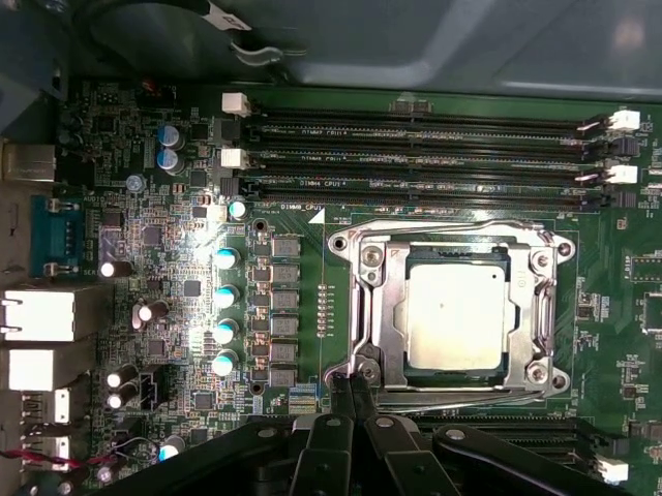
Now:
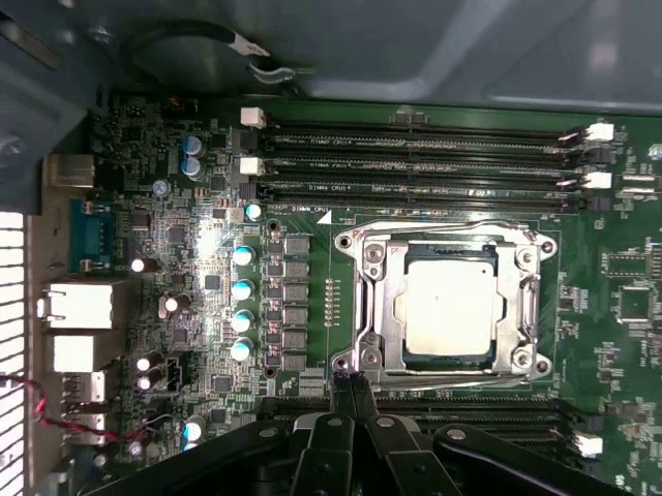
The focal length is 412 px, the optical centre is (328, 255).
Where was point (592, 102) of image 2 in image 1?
[613, 89]
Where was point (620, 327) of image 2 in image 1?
[645, 337]
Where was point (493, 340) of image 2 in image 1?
[505, 353]
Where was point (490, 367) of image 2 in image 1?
[501, 383]
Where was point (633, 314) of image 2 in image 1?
[659, 324]
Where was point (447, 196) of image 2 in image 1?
[453, 193]
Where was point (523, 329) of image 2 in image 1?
[538, 340]
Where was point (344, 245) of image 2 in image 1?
[339, 247]
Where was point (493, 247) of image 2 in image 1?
[505, 249]
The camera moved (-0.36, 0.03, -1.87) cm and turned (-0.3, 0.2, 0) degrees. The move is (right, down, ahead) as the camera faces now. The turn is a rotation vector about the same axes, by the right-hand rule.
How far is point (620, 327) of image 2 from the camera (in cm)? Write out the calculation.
Match in image 1: (645, 337)
Lens distortion: small
Without the rotation = (645, 337) rotated by (0.3, -0.2, 0) degrees = (642, 335)
Disparity in x = 642 − 620 = 22 px
Pixels from centre = 642 − 328 = 314 px
Depth = (focal length × move right − pixels from centre × move ahead) / disparity = (412 × (-0.36) − 314 × (-1.87)) / 22 = (-148.32 − (-587.18)) / 22 = 438.86 / 22 = 19.9 cm
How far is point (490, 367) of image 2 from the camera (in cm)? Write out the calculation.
Match in image 1: (501, 383)
Lens distortion: small
Without the rotation = (501, 383) rotated by (0.3, -0.2, 0) degrees = (499, 380)
Disparity in y = 380 − 367 = 13 px
Pixels from centre = 380 − 255 = 125 px
Depth = (focal length × move down − pixels from centre × move ahead) / disparity = (412 × 0.03 − 125 × (-1.87)) / 13 = (12.36 − (-233.75)) / 13 = 246.11 / 13 = 18.9 cm
